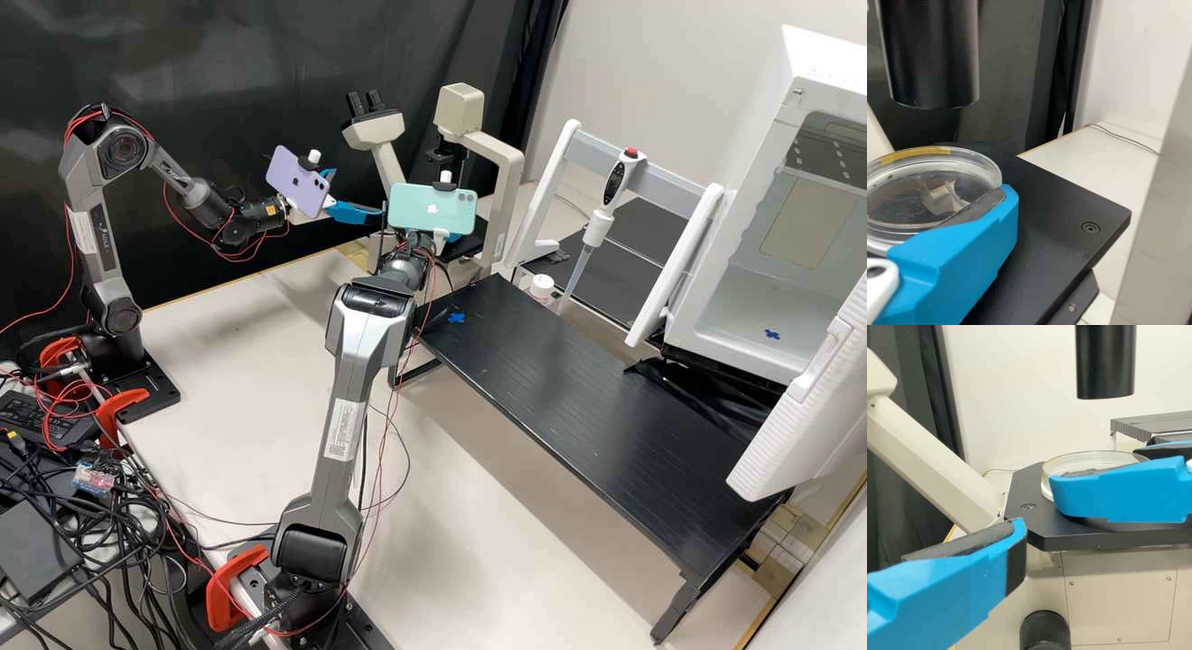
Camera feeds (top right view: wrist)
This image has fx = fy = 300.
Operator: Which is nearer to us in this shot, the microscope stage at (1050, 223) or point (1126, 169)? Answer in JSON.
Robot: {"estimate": "microscope stage at (1050, 223)"}
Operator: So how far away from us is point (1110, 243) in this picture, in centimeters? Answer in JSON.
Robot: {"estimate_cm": 19.5}
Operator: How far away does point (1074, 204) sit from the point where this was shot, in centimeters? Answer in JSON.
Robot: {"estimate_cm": 21.7}
